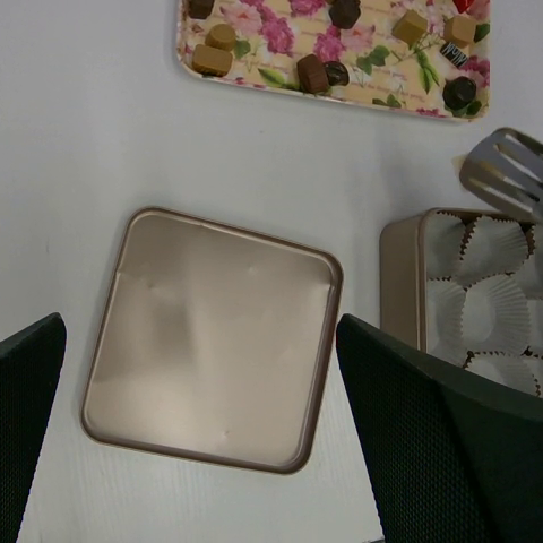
With respect to the golden square tin located at [398, 283], is the rectangular tray located at [268, 45] on the right or the left as seen in the photo? Answer: Left.
Within the camera frame, is the rectangular tray located at [268, 45] situated up or down from the golden square tin located at [398, 283]? Answer: Up.
Answer down or up: on screen, which way is the chocolate located at [311, 74] from the golden square tin located at [398, 283]? Answer: Up.
To get to the golden square tin located at [398, 283], must the chocolate located at [311, 74] move right or left in the picture? Answer: Right.
